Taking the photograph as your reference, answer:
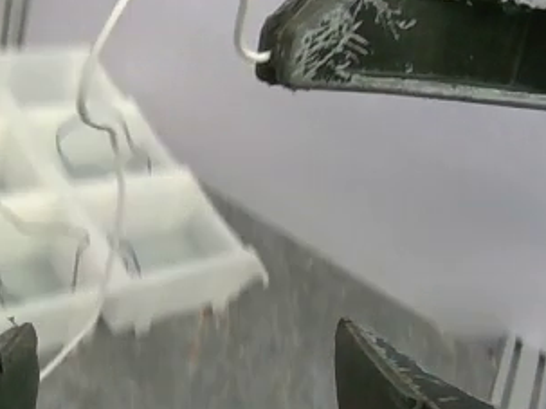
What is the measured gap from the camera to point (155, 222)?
718 millimetres

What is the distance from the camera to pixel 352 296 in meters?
0.795

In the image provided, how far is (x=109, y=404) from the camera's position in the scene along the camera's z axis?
57.0 centimetres

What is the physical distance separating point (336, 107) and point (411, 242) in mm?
180

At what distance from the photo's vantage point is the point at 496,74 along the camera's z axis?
18.8 centimetres

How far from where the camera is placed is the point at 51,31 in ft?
2.964

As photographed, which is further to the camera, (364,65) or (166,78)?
(166,78)

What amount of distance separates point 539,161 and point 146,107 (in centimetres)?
46.2

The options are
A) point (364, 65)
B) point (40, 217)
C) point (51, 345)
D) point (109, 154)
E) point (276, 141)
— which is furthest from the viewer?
point (276, 141)

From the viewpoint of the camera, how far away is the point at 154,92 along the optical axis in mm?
886

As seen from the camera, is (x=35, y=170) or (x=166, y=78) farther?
(x=166, y=78)

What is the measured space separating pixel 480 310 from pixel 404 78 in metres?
0.722

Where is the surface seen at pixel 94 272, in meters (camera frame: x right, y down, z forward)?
(-0.150, 0.058, 0.581)

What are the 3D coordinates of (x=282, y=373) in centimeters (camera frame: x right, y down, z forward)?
(0.8, 16.1, 66.7)

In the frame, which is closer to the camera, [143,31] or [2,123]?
[2,123]

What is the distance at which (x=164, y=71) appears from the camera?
0.866 meters

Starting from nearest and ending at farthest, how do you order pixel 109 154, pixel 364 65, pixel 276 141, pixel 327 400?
pixel 364 65, pixel 327 400, pixel 109 154, pixel 276 141

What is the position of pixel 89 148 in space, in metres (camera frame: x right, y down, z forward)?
(-0.202, -0.061, 0.766)

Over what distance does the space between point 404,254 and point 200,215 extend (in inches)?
10.16

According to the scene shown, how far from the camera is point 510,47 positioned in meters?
0.188

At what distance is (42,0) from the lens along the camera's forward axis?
2.917 feet

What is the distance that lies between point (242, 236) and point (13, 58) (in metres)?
0.326

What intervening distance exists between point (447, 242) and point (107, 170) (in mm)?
395
